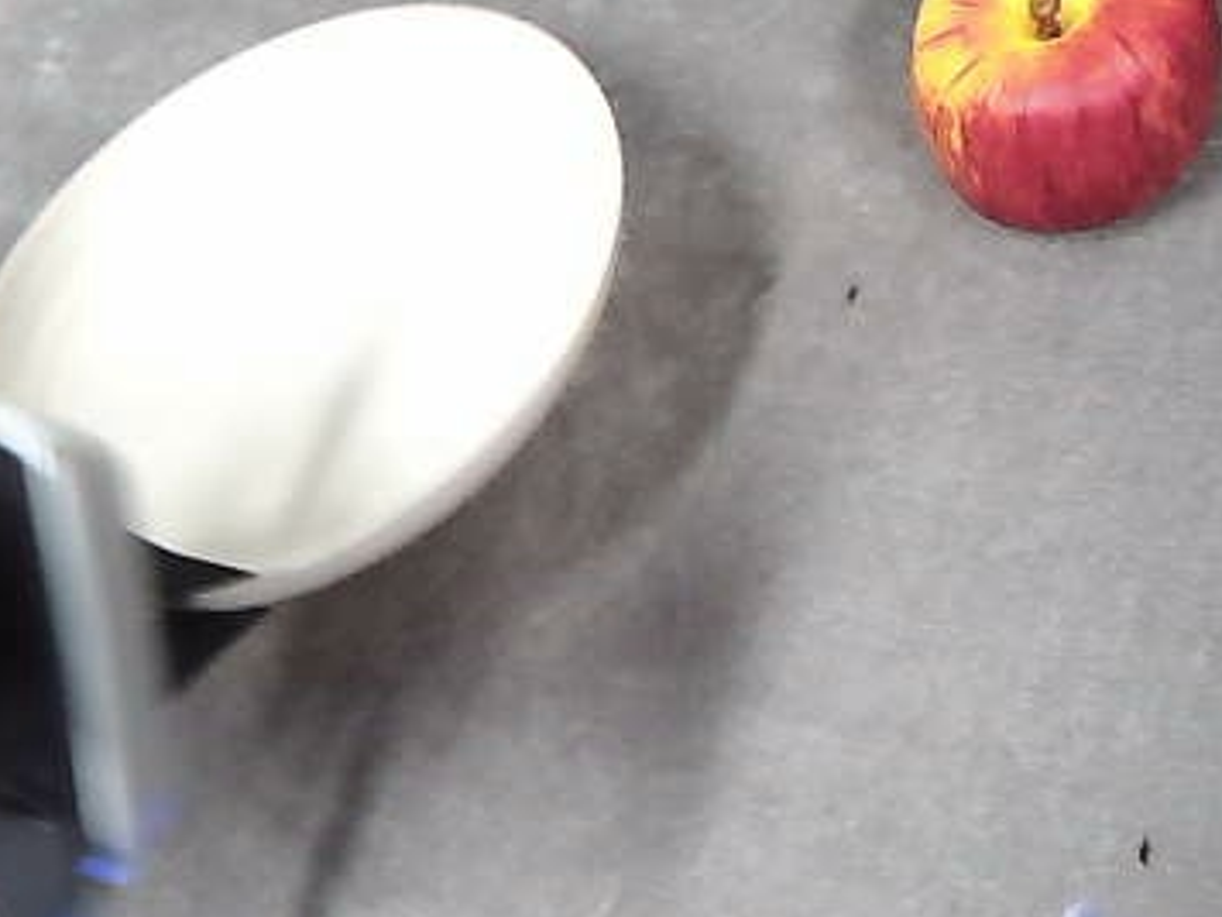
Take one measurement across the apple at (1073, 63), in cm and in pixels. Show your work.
Actual size ≈ 6.7 cm
Edge pixels: (911, 63), (1220, 63)
Apparent size = 1220 - 911 = 309 px
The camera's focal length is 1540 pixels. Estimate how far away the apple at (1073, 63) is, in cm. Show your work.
Distance = focal length * actual size / apparent size = 1540 * 6.7 / 309 = 33.4 cm
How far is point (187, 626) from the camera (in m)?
0.332
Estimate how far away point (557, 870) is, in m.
0.383
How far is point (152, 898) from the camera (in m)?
0.419
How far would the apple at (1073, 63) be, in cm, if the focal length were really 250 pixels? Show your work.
Distance = focal length * actual size / apparent size = 250 * 6.7 / 309 = 5.4 cm
